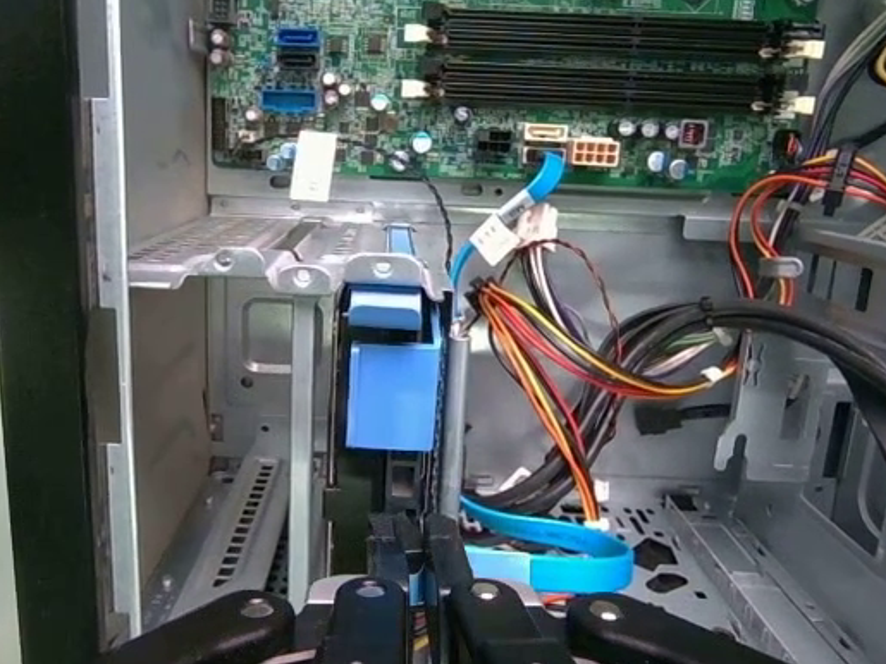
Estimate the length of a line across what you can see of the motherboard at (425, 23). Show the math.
Actual size ≈ 24.1 cm
Edges: (207, 21), (818, 28)
Apparent size = sqrt((818 - 207)^2 + (28 - 21)^2) = 611 px
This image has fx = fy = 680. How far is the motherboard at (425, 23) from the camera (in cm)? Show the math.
Distance from the camera = focal length * actual size / apparent size = 680 * 24.1 / 611 = 26.8 cm
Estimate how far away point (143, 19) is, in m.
0.223
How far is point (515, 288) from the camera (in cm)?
30.5
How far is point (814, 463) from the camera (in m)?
0.317
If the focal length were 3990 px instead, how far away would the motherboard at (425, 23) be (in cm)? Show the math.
Distance from the camera = focal length * actual size / apparent size = 3990 * 24.1 / 611 = 157.4 cm
